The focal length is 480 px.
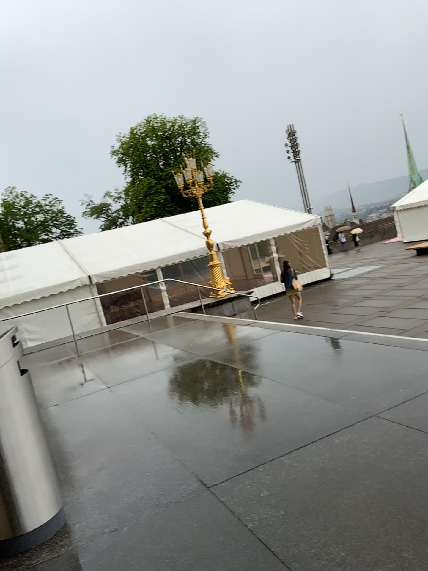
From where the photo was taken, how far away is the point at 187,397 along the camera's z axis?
4797 millimetres

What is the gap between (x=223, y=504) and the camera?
9.16 feet

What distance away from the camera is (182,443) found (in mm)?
3762

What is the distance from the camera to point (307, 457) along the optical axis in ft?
10.2

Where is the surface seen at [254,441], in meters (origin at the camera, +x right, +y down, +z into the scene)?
(0.29, 1.17, 3.54)

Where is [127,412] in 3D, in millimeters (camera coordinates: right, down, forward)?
(-869, 1275, 4723)

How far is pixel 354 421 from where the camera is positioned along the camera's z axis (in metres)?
3.51

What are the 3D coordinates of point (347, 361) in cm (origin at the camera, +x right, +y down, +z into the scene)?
(139, 81, 498)

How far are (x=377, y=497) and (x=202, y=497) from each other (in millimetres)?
1030

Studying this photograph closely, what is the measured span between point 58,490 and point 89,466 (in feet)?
1.39

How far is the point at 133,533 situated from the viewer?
271 cm

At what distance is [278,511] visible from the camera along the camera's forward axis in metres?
2.60

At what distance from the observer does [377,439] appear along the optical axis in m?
3.15

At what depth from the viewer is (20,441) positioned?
2.76 metres
